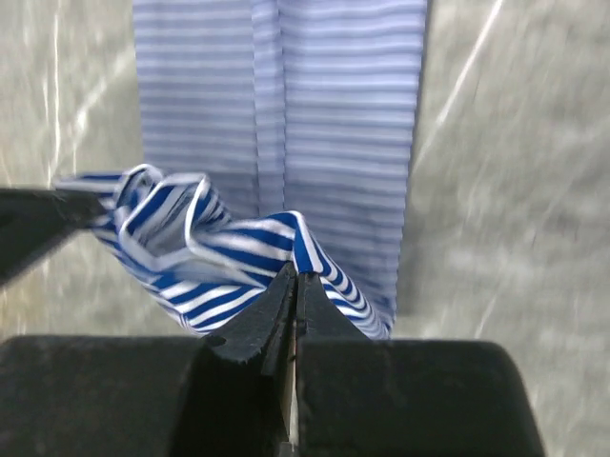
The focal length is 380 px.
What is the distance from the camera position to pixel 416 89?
210 mm

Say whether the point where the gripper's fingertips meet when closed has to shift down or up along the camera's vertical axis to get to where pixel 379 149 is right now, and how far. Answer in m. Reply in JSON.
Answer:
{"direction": "up", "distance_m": 0.065}

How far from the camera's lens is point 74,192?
0.187 m

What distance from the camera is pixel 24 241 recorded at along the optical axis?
0.173 metres

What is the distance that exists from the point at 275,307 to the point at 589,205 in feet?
0.618

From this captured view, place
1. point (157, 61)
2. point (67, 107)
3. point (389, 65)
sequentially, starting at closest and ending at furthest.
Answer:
point (389, 65)
point (157, 61)
point (67, 107)

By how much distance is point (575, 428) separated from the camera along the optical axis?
9.03 inches

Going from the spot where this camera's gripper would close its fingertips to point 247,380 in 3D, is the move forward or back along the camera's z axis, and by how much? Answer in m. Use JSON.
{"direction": "back", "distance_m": 0.103}

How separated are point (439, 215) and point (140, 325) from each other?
0.274 metres

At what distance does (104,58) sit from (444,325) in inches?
12.07

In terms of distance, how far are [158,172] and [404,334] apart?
0.184 m

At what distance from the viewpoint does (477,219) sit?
217 mm

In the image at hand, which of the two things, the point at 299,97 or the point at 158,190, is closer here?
the point at 158,190

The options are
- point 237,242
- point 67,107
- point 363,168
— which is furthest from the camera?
point 67,107

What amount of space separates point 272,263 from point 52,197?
0.368 ft

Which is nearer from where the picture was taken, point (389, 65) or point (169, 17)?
point (389, 65)

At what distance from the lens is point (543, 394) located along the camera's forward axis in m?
0.230

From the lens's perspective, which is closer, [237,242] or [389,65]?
[237,242]

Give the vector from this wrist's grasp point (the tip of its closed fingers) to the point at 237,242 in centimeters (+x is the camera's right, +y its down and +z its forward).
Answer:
(-3.1, -1.1, 3.1)

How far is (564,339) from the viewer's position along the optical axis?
21.8cm

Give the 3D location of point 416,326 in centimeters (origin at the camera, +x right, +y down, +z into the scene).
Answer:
(6.9, 6.6, 24.7)

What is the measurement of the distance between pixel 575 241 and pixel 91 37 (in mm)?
348

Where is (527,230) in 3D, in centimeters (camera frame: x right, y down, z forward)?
(12.1, 0.2, 21.0)

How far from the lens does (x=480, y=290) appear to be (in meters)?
0.227

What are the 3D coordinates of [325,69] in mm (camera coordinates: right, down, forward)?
(8, -94, 223)

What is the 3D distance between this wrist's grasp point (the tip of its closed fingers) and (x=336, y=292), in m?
0.038

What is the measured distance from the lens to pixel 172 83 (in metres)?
0.261
